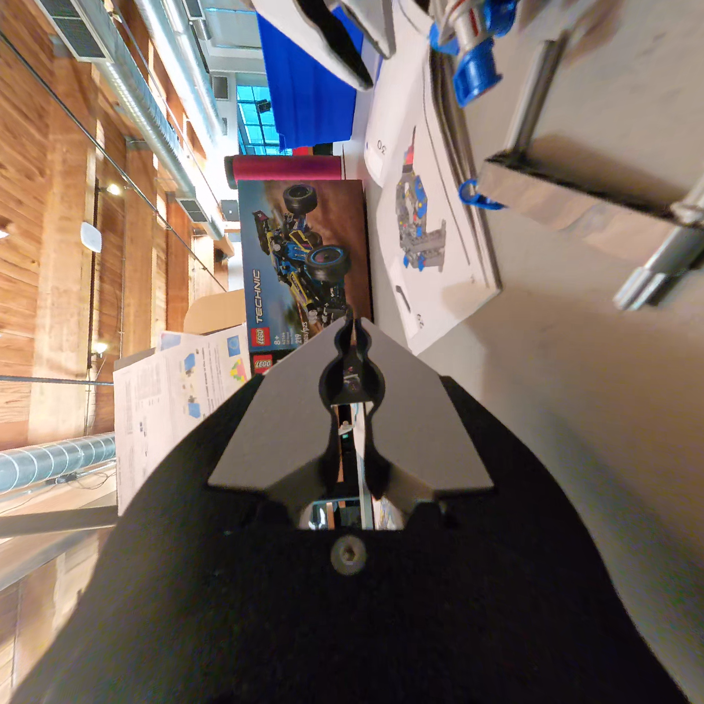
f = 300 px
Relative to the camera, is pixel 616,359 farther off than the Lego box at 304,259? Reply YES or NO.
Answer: NO
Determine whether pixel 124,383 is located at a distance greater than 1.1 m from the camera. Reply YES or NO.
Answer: NO
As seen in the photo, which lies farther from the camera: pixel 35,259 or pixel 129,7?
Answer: pixel 129,7
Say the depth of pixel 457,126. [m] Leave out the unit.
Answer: 0.13
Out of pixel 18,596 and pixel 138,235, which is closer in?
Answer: pixel 18,596
